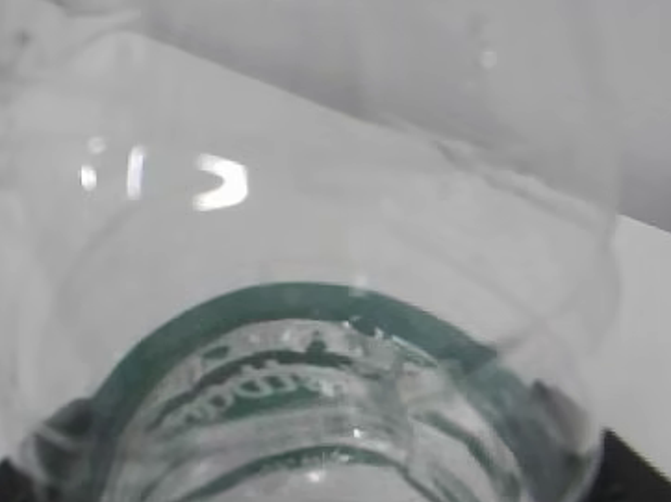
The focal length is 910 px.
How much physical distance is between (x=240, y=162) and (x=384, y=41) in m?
0.078

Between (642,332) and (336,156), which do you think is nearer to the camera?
(642,332)

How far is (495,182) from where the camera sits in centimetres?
34.5

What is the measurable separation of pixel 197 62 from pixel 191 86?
0.023 meters

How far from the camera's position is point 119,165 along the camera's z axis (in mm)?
349

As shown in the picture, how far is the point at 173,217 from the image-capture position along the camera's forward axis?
32.6cm

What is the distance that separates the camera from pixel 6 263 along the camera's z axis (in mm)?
302

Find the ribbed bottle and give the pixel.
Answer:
(303,399)

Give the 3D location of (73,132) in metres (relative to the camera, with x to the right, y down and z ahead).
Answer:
(-0.106, -0.048, 0.366)

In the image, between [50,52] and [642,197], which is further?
[50,52]

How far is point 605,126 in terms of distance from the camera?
330 mm

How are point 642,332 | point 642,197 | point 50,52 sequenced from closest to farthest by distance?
point 642,332, point 642,197, point 50,52

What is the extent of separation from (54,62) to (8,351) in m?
0.186

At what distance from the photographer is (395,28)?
36.6 cm

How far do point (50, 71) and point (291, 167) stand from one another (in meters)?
0.132

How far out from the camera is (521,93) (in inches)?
13.61

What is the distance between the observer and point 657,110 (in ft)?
1.011

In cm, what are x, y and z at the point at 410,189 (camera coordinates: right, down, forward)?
(2.8, -2.3, 34.3)
